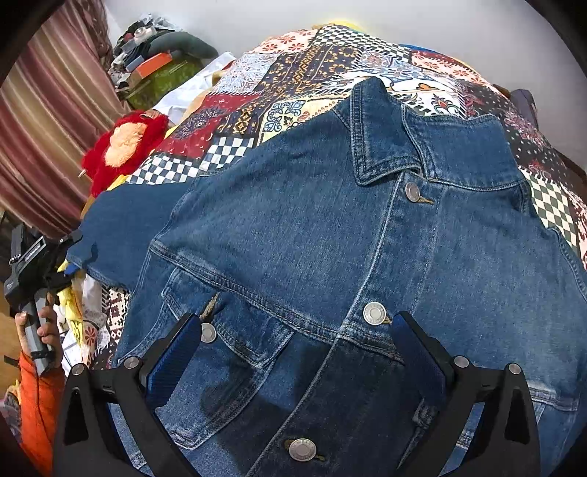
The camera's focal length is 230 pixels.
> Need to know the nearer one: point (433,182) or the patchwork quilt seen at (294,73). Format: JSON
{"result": "point (433,182)"}
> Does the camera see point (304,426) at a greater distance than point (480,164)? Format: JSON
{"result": false}
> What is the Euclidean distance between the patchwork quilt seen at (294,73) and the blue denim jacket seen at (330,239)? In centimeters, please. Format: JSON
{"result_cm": 39.1}
